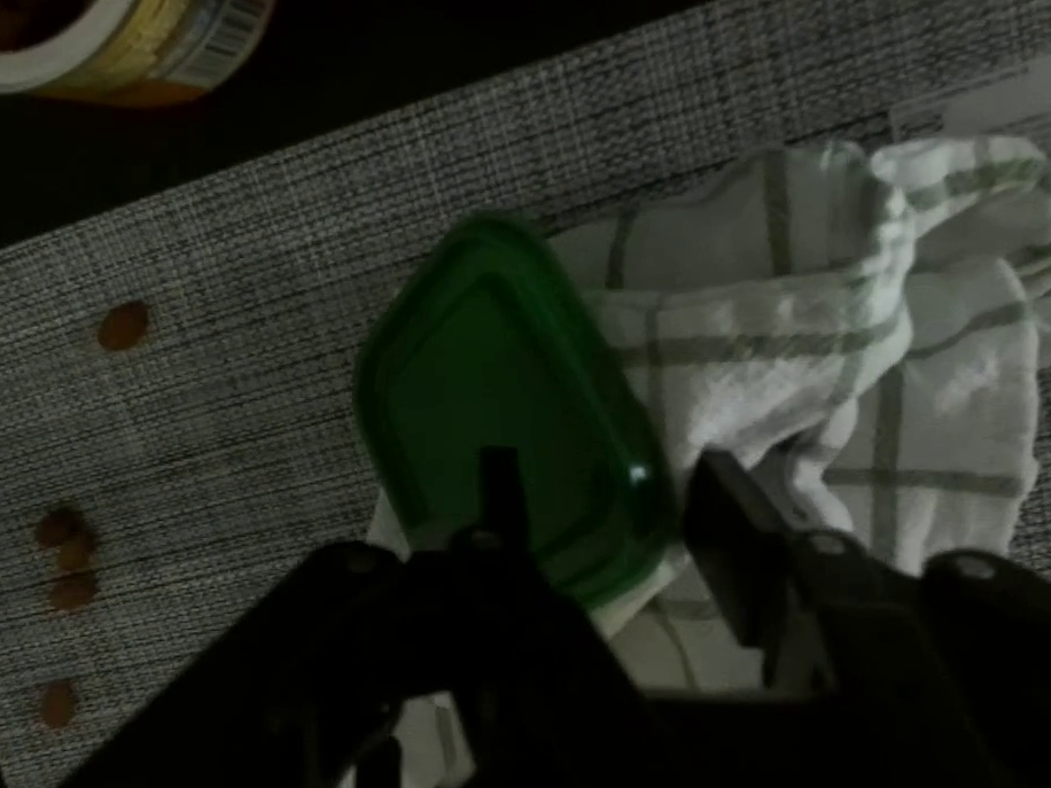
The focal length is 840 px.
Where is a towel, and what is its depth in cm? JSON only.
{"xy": [808, 294], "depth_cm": 15.2}
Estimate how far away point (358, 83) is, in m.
0.22
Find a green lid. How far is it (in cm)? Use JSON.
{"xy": [487, 365], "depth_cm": 18.3}
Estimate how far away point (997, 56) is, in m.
0.19
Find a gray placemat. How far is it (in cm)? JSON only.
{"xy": [181, 434], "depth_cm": 25.6}
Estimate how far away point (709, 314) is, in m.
0.16
